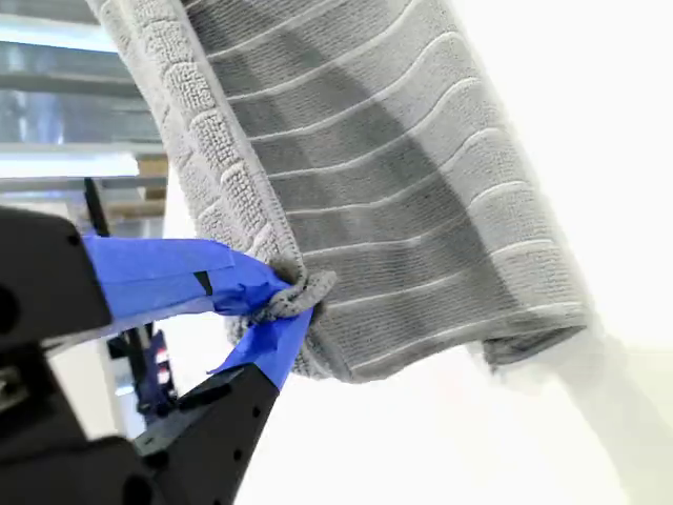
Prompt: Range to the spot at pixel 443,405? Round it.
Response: approximately 0.25 meters

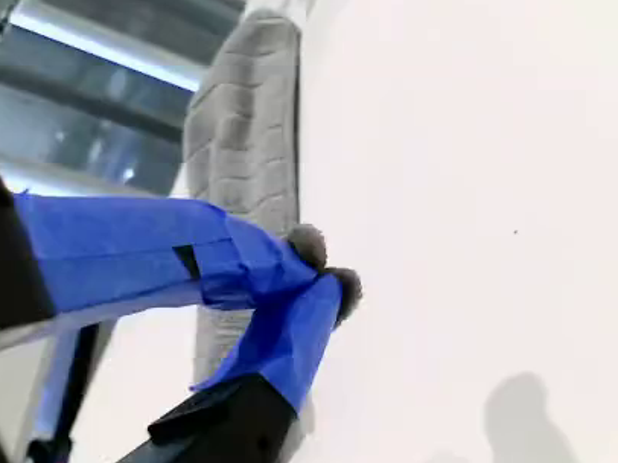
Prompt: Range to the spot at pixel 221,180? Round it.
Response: approximately 0.37 meters

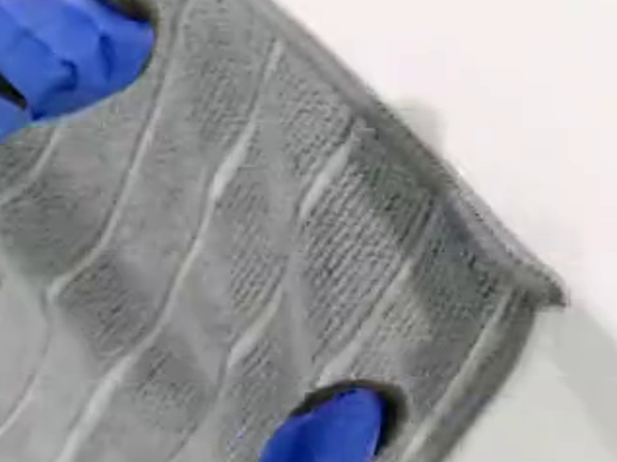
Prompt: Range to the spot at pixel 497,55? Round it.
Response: approximately 0.17 meters

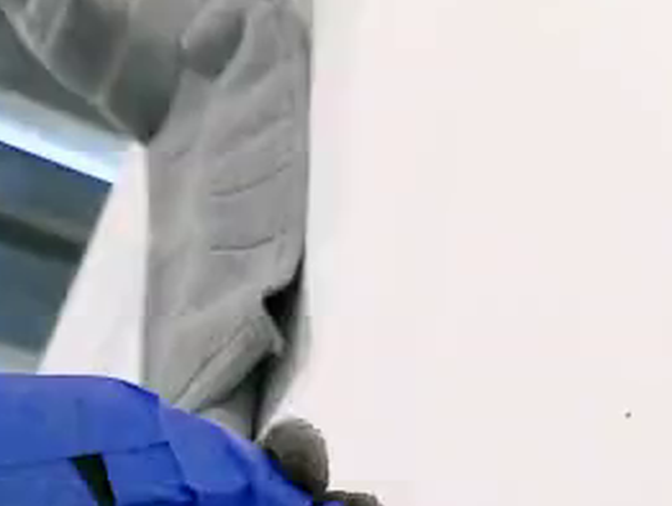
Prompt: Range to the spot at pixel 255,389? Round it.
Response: approximately 0.30 meters

